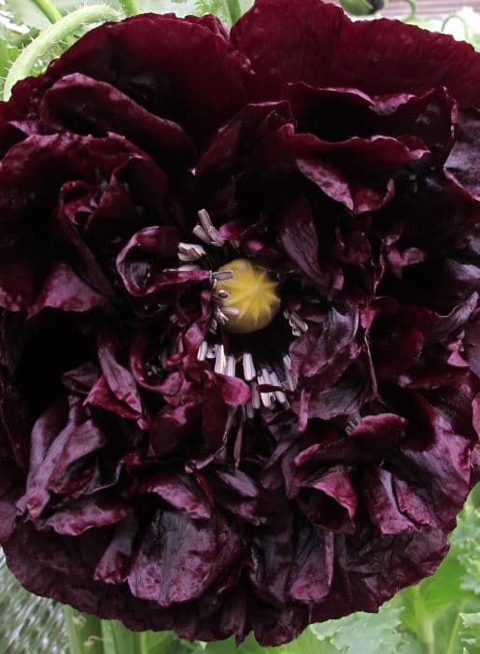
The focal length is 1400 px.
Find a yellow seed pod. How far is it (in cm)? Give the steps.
Position in the image: (248, 296)
Edge pixels: (241, 259), (254, 331)
Size in the image = √((254 − 241)² + (331 − 259)²) = 73 px
Real size ≈ 1.6 cm
Distance = focal length × real size / size in the image = 1400 × 1.6 / 73 = 30.7 cm
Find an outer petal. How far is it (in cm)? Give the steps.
Position in the image: (162, 68)
Edge pixels: (71, 48), (243, 87)
Size in the image = √((243 − 71)² + (87 − 48)²) = 176 px
Real size ≈ 3.3 cm
Distance = focal length × real size / size in the image = 1400 × 3.3 / 176 = 26.2 cm
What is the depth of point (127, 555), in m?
0.279
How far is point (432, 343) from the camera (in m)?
0.280
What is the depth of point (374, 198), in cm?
27.1
